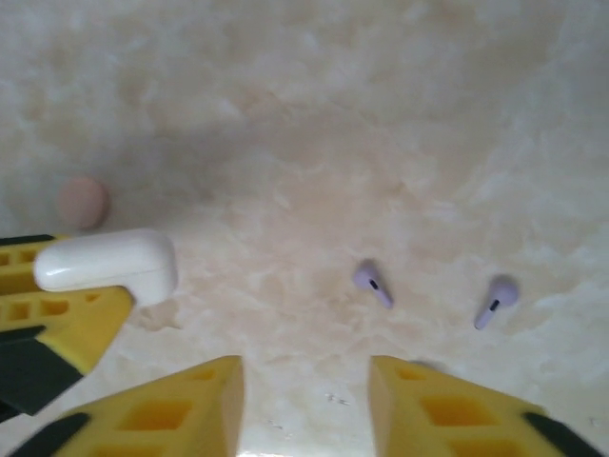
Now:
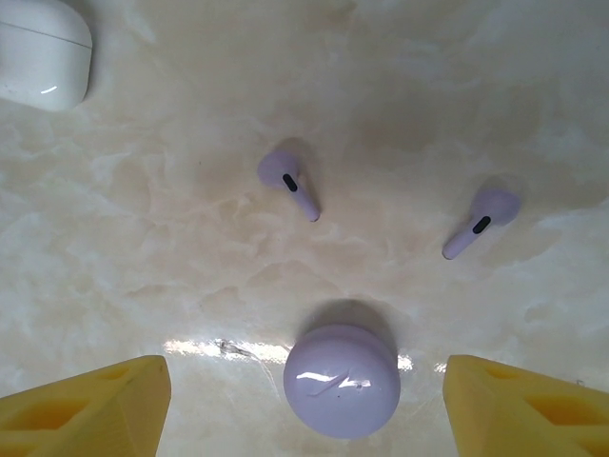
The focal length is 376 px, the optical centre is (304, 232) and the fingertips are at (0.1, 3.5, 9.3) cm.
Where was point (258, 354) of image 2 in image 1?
[355, 403]
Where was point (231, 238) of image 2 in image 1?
[336, 322]
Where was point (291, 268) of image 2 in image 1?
[376, 340]
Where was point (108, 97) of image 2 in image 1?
[259, 239]
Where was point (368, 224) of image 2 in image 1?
[424, 309]
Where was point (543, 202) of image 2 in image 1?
[536, 290]
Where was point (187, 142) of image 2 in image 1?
[308, 263]
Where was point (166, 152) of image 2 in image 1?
[295, 269]
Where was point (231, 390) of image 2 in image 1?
[336, 433]
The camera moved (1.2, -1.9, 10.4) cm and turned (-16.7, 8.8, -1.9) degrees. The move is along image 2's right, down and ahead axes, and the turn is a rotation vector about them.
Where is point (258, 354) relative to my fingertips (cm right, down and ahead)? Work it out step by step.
In image 1: (355, 403)
Lens distortion: small
Corrected for the turn = (355, 403) rotated by (16.7, -8.8, 1.9) degrees = (291, 283)
Parallax in y = 283 − 354 = -71 px
Pixels from centre = 283 − 232 = 51 px
Depth = (focal length × move down − pixels from centre × move ahead) / parallax = (376 × (-1.9) − 51 × 10.4) / (-71) = (-714.4 − 530.4) / (-71) = -1244.8 / (-71) = 17.5 cm
Right of the camera = (x − centre x) × depth / focal length = (258 − 304) × 17.5 / 376 = -2.1 cm
Down from the camera = (y − centre y) × depth / focal length = (354 − 232) × 17.5 / 376 = 5.7 cm
From the fingertips = (right, down, depth) − fingertips = (-2.1, 5.7, 17.5) − (0.1, 3.5, 9.3) = (-2.2, 2.2, 8.2) cm
Between the fingers? no
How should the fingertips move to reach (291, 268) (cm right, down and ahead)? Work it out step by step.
In image 1: (376, 340)
Lens distortion: small
Corrected for the turn = (376, 340) rotated by (16.7, -8.8, 1.9) degrees = (314, 228)
Parallax in y = 228 − 268 = -40 px
Pixels from centre = 228 − 232 = -4 px
Depth = (focal length × move down − pixels from centre × move ahead) / parallax = (376 × (-1.9) − (-4) × 10.4) / (-40) = (-714.4 − (-41.6)) / (-40) = -672.8 / (-40) = 16.8 cm
Right of the camera = (x − centre x) × depth / focal length = (291 − 304) × 16.8 / 376 = -0.6 cm
Down from the camera = (y − centre y) × depth / focal length = (268 − 232) × 16.8 / 376 = 1.6 cm
From the fingertips = (right, down, depth) − fingertips = (-0.6, 1.6, 16.8) − (0.1, 3.5, 9.3) = (-0.7, -1.9, 7.5) cm
Between the fingers? no
